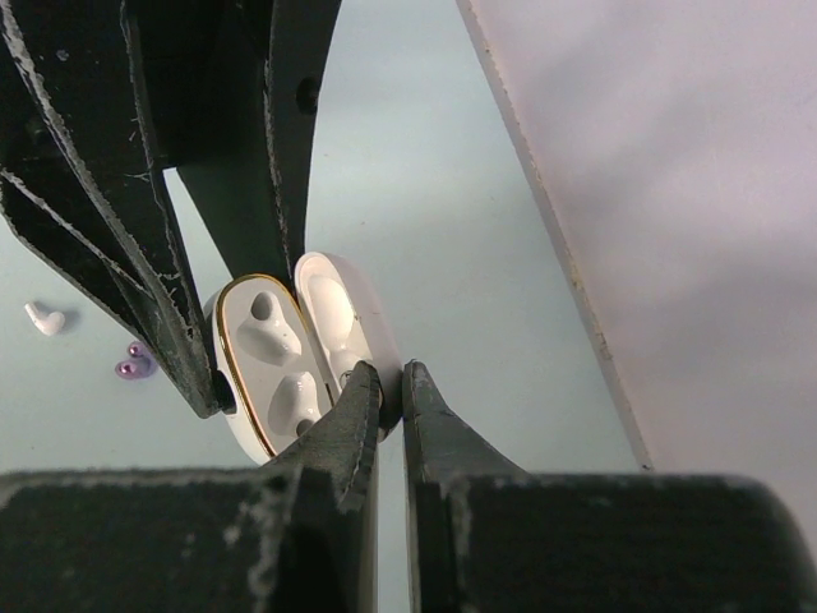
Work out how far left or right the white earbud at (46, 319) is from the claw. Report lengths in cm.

26.2 to the left

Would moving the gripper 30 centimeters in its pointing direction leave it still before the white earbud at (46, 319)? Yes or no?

no

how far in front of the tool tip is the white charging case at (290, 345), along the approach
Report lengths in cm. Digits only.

0.6

